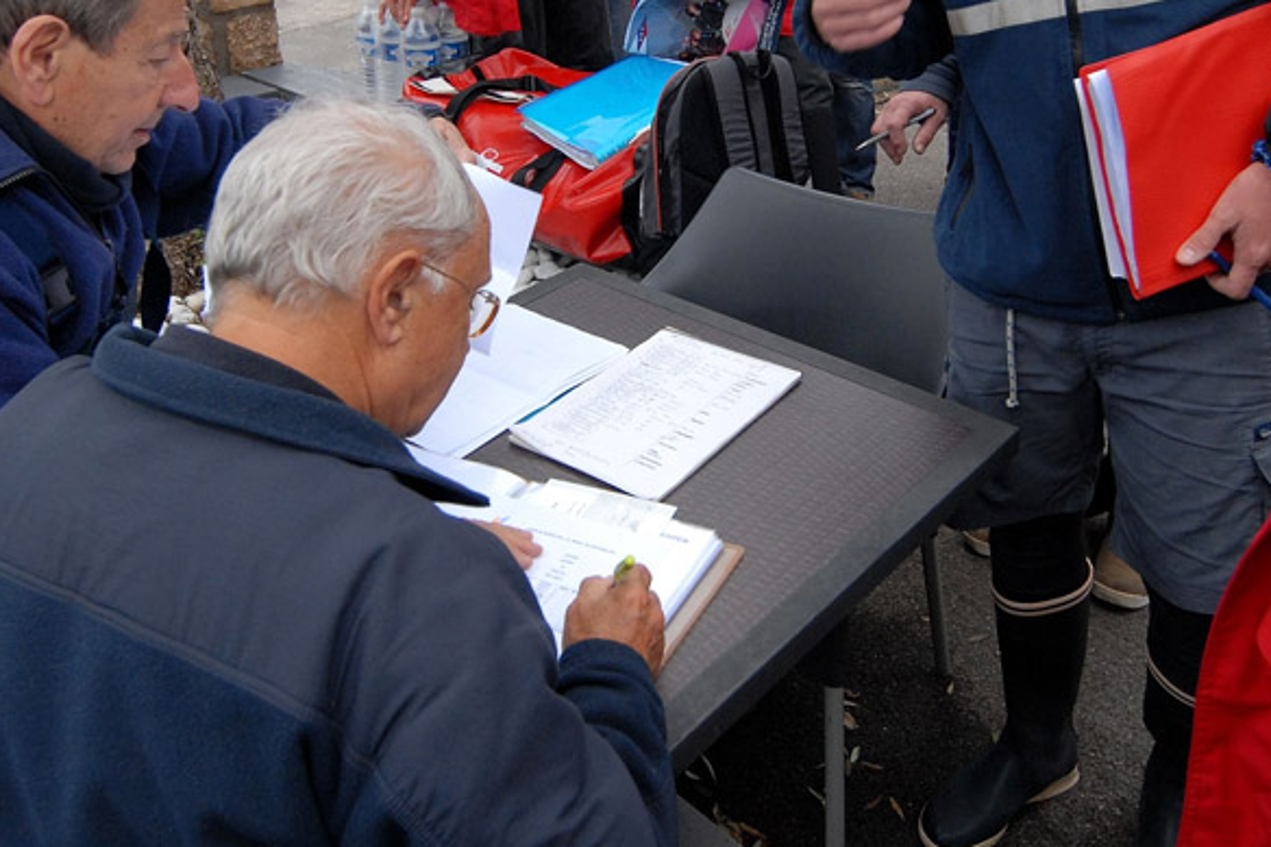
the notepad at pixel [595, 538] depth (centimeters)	130
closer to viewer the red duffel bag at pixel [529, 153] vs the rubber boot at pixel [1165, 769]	rubber boot
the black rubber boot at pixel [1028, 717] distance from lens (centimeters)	168
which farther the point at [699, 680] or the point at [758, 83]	point at [758, 83]
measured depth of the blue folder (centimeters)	267
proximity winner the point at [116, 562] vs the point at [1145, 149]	point at [116, 562]
